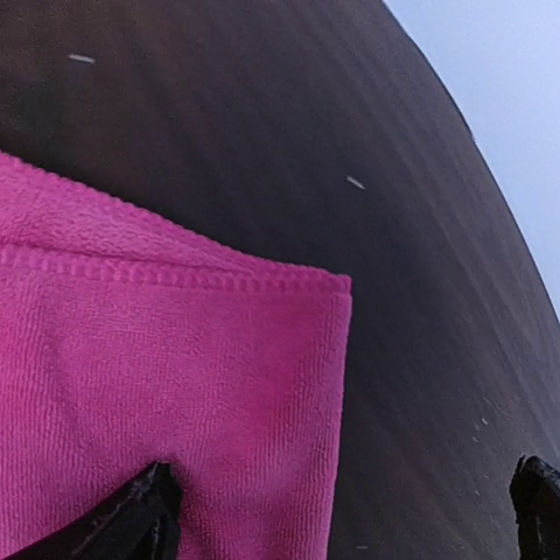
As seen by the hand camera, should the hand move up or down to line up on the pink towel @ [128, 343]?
Up
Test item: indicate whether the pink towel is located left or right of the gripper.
Left
